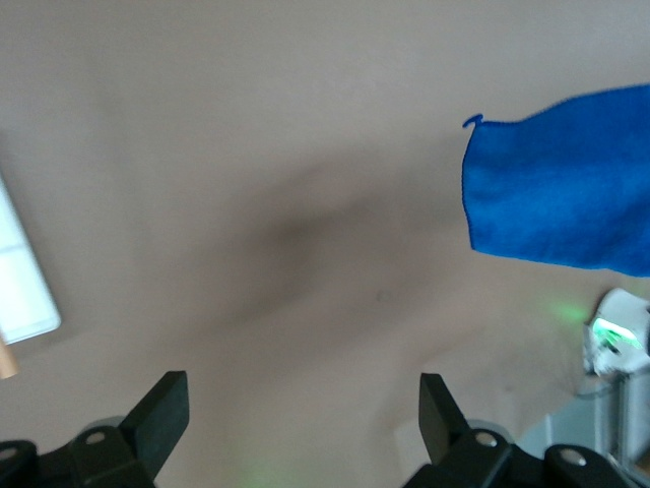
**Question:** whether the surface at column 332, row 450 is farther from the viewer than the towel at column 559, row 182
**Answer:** Yes

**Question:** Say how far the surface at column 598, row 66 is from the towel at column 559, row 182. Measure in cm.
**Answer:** Somewhere around 73.9 cm.

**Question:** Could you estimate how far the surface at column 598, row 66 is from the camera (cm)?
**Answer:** About 82.1 cm.

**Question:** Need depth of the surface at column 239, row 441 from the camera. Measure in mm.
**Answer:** It's roughly 612 mm from the lens.

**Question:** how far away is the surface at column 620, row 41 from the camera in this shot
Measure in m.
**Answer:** About 0.835 m.

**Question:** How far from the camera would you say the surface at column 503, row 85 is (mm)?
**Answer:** It's roughly 717 mm from the lens.

